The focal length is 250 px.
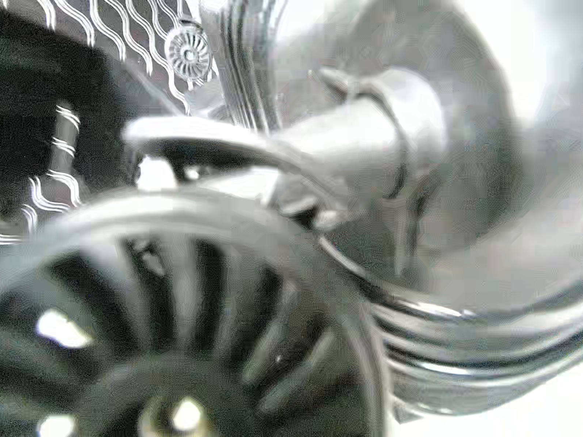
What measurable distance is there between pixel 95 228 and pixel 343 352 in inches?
1.63

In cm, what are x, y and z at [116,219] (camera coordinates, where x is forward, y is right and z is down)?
(3.5, -2.4, 0.0)

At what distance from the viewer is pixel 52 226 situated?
36 millimetres

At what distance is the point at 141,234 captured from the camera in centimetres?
3.6

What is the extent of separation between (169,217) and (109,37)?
0.608 m

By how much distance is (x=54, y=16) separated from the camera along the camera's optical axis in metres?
0.399

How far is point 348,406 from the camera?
0.044 metres

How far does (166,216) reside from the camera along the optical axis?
0.036 meters

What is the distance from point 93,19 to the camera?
1.416 ft

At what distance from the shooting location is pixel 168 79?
0.549 metres

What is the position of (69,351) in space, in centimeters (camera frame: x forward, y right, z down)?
(3.8, -3.3, 1.8)

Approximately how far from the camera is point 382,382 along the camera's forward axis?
49 mm

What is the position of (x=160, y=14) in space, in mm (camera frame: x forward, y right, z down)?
(497, -258, -379)

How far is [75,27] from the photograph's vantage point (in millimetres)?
420

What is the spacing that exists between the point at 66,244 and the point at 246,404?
46 millimetres
